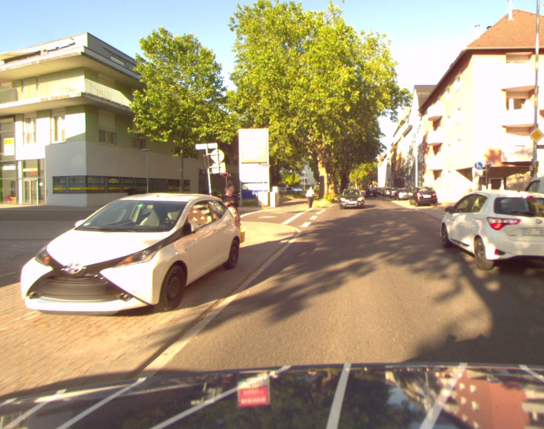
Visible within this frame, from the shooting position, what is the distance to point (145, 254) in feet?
15.2

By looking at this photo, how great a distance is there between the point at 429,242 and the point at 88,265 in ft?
27.6

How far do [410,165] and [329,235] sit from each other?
48.1 m

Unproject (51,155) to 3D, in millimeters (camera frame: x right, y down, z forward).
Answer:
(-17189, -5000, 32441)

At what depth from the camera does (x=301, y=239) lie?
38.3ft

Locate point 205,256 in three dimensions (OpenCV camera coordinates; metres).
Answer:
(-0.94, 0.65, 5.76)

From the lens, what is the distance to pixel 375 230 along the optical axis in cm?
1221

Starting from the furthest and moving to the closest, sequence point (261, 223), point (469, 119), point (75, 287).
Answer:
point (469, 119)
point (261, 223)
point (75, 287)

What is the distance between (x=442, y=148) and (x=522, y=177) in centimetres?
1017

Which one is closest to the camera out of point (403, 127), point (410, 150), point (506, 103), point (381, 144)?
point (506, 103)

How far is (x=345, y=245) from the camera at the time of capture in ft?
31.8

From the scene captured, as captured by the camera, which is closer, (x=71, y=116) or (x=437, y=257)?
(x=437, y=257)

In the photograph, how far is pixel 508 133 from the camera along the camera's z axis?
22.6 meters

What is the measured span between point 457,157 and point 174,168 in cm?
3073

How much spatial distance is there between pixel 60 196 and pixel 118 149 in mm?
5672

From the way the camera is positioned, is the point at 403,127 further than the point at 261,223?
Yes

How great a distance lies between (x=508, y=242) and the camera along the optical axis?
15.6 ft

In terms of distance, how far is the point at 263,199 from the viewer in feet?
88.4

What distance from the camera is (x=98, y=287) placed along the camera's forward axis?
4.28m

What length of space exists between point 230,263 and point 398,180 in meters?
74.1

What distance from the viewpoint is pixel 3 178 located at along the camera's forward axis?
37.0 m

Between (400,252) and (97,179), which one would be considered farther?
(97,179)

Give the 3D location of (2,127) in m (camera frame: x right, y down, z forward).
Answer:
(-23.36, -8.00, 36.72)
